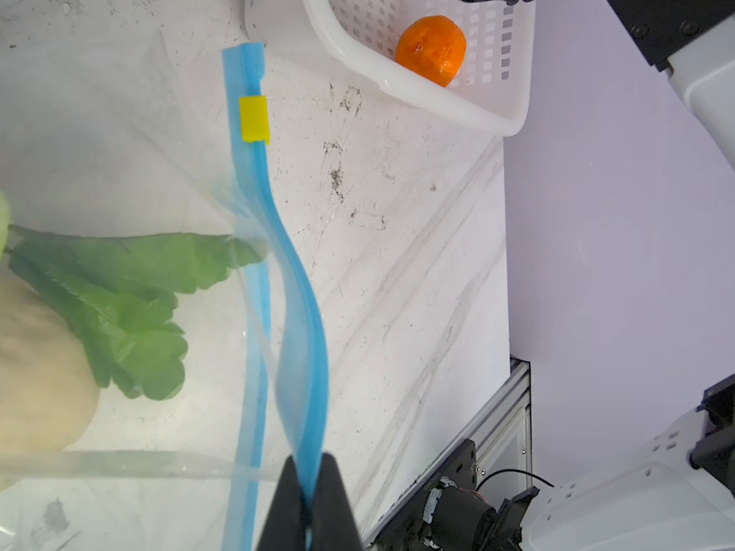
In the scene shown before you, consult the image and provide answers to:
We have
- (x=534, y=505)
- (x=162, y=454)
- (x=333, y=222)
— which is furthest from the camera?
(x=534, y=505)

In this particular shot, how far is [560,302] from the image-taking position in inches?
26.84

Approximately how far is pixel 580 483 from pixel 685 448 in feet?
0.324

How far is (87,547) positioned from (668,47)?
0.375 m

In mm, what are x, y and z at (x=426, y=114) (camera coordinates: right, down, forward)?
(59, -162, 437)

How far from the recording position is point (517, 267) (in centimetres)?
70.3

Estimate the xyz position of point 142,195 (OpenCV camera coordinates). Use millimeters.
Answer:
(-131, -44, 218)

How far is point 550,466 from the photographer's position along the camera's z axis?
0.785 metres

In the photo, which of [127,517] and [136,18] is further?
[127,517]

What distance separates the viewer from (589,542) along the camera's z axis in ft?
1.108

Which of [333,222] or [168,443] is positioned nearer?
[168,443]

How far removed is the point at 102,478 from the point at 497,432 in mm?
566

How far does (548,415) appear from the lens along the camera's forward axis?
758mm

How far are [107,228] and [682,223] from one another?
64.3cm

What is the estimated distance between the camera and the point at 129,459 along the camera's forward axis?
0.229m

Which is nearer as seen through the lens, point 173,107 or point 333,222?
point 173,107

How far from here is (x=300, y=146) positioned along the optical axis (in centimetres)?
30.7

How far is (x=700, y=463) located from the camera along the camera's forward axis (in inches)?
10.43

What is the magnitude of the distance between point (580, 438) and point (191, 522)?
661 mm

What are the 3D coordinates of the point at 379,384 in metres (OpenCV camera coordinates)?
(0.008, 0.100, 0.417)

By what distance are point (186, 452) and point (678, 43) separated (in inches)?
13.05

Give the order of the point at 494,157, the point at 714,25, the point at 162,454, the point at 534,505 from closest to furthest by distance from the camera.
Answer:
the point at 714,25 < the point at 162,454 < the point at 534,505 < the point at 494,157

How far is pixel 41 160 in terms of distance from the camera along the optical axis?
0.586ft
